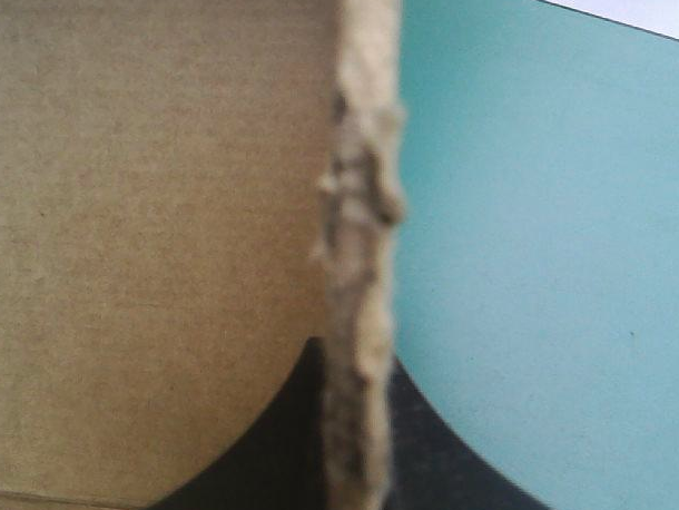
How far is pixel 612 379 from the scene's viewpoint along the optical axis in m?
0.315

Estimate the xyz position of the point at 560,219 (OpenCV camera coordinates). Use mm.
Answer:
(140, -22, 349)

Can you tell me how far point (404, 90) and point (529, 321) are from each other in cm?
18.4

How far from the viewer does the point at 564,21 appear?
1.301ft

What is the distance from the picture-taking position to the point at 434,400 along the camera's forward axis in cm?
32.5

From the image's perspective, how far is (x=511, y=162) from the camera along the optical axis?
366 millimetres

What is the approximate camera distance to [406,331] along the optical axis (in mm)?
340

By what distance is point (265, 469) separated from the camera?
72mm

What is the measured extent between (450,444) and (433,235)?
0.283 m

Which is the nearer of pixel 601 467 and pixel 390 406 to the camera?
pixel 390 406

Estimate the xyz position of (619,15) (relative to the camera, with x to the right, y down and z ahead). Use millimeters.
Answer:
(201, -172, 391)

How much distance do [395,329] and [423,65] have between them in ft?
0.647

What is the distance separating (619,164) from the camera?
356 millimetres

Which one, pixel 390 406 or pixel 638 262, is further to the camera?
pixel 638 262

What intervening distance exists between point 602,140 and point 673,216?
65mm

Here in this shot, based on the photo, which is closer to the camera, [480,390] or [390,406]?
[390,406]

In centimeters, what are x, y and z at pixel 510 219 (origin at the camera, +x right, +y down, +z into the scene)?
(11.0, -2.3, 35.3)

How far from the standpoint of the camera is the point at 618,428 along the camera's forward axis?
1.007 ft

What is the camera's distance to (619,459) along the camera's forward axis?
302 millimetres

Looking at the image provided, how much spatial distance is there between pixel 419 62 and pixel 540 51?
86mm

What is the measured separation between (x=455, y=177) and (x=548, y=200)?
6.0cm
